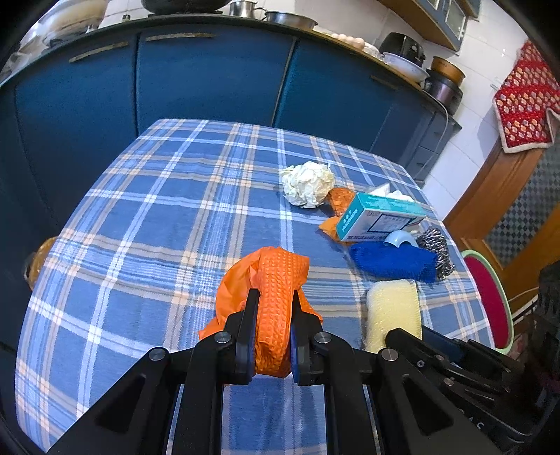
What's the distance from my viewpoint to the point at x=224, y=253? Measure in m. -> It's about 0.182 m away.
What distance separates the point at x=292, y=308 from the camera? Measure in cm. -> Roughly 9.9 cm from the viewpoint.
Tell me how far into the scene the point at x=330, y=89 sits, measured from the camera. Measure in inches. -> About 20.3 in.
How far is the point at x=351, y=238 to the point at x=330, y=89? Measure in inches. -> Estimated: 22.0 in.
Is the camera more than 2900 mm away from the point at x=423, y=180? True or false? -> false
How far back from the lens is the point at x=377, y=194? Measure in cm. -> It's 25.2 cm away.
